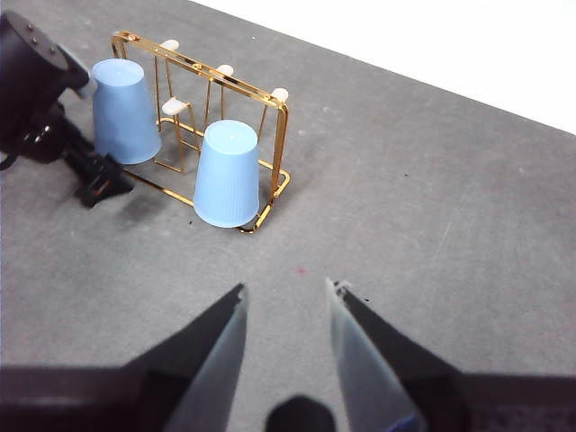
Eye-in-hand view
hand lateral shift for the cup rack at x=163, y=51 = left 147 mm
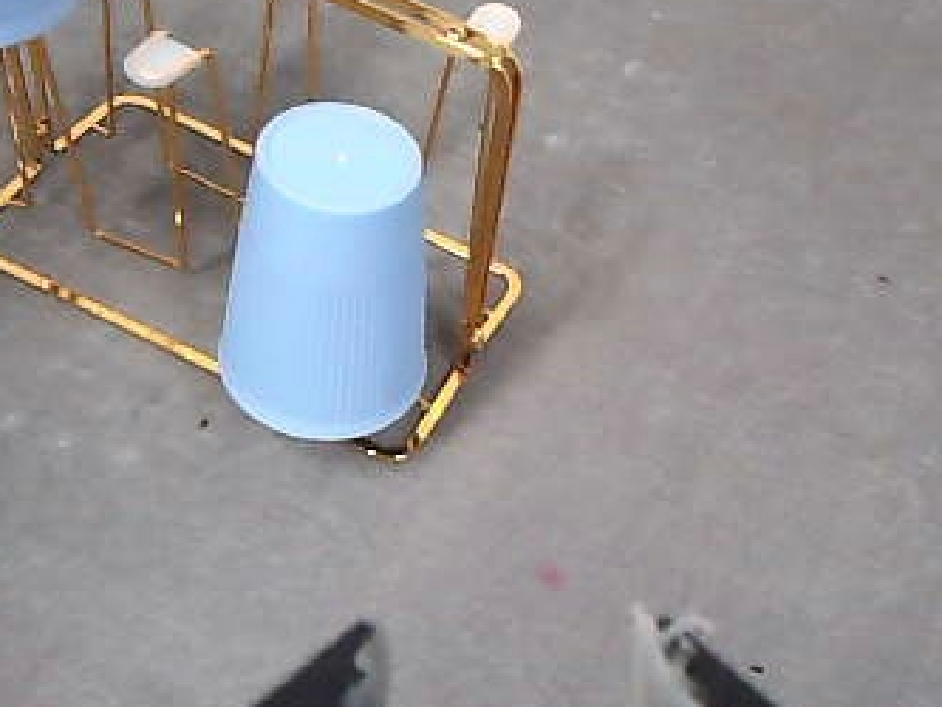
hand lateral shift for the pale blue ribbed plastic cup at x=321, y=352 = left 76 mm
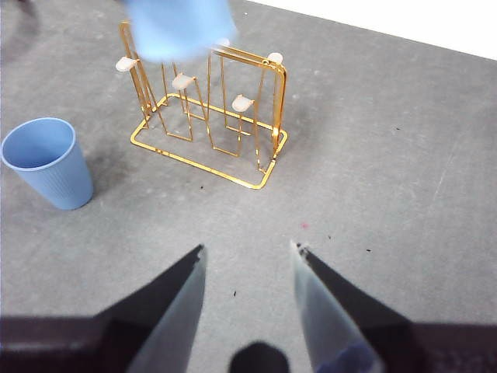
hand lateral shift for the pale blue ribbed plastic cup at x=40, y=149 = left 275 mm
